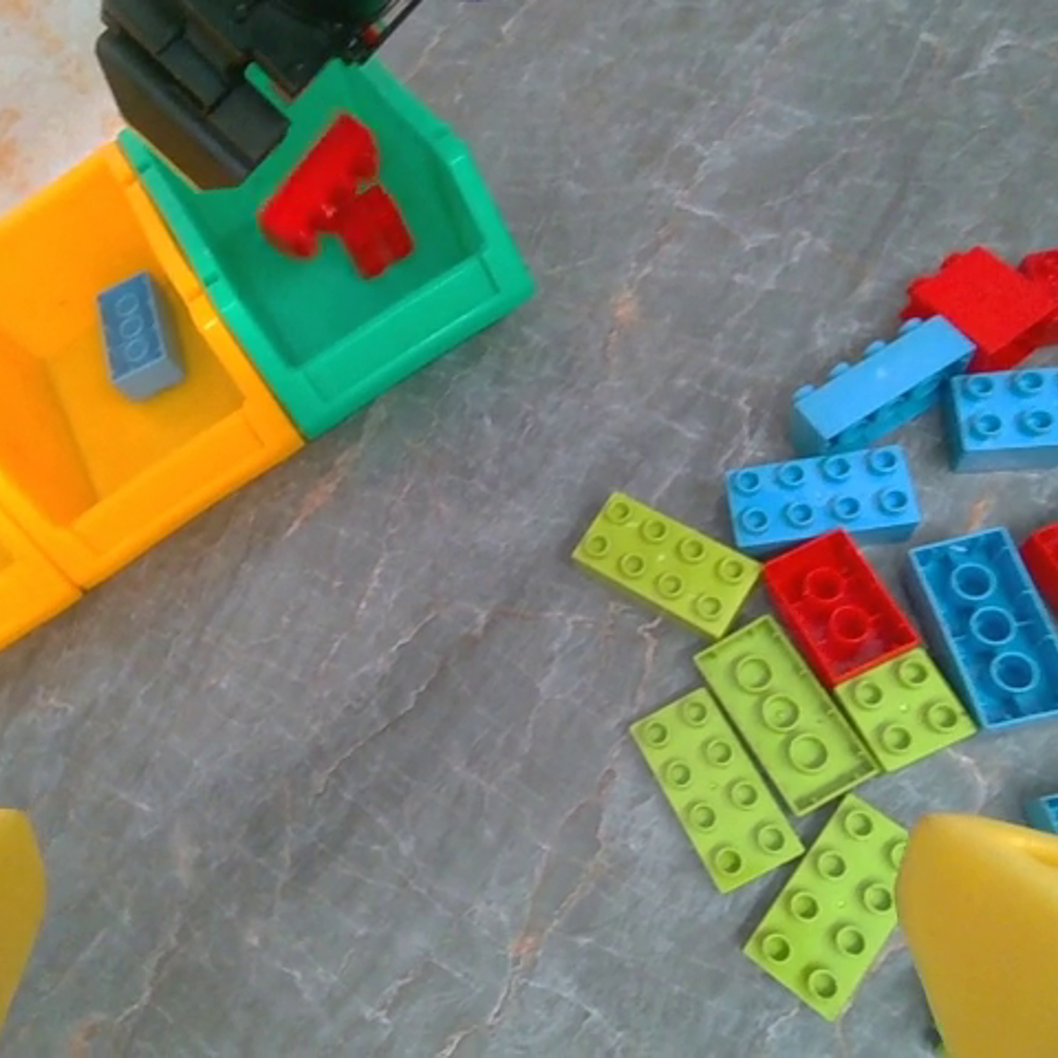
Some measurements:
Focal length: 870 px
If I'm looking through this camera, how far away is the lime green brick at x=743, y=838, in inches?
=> 11.5 inches
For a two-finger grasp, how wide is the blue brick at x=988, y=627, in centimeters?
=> 3.7 centimeters
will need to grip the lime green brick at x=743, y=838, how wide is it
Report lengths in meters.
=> 0.032 meters
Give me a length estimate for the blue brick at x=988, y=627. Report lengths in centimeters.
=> 6.4 centimeters
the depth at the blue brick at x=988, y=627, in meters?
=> 0.292 meters
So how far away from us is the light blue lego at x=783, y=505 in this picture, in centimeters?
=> 32.2 centimeters
